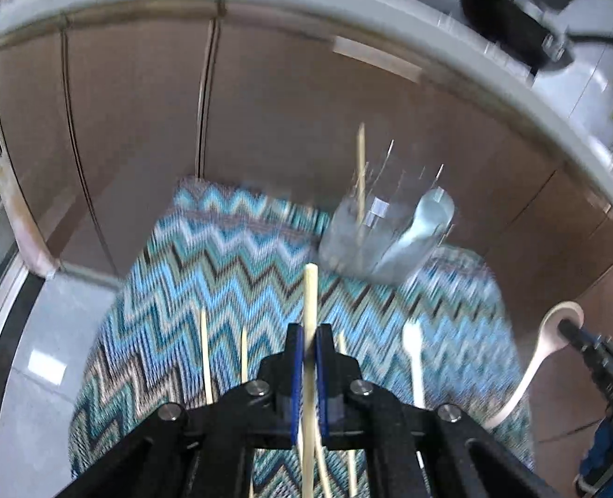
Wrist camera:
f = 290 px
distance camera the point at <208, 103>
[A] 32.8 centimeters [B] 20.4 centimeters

A

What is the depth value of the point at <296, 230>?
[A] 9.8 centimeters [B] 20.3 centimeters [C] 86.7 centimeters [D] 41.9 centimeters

D

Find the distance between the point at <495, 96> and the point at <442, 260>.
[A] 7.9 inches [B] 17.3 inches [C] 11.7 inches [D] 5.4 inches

C

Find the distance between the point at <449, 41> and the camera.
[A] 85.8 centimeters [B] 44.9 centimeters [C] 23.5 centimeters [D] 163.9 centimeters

C

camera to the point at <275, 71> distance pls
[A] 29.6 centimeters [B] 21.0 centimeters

A

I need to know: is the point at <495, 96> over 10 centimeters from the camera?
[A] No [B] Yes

B

